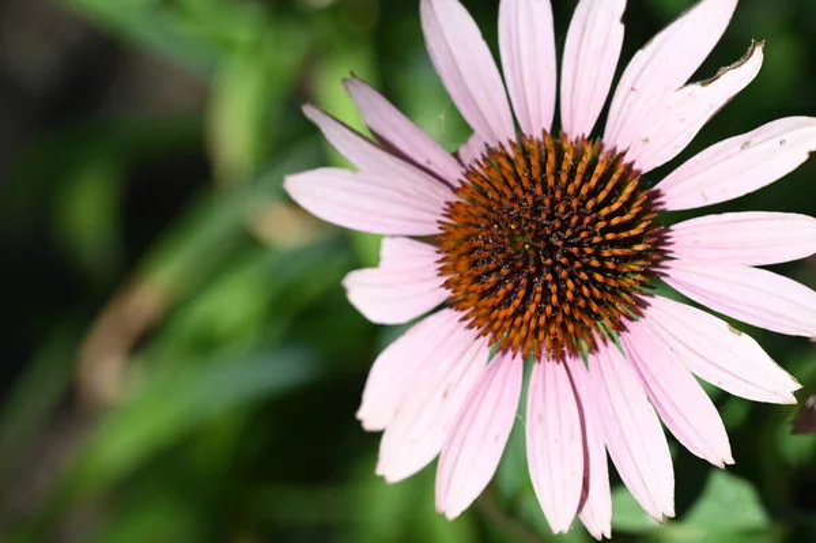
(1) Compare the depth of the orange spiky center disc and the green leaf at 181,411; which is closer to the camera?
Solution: the orange spiky center disc
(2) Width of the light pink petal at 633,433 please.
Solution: 0.8cm
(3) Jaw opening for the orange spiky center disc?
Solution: 3.3cm
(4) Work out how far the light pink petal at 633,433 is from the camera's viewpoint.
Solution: 19.0cm
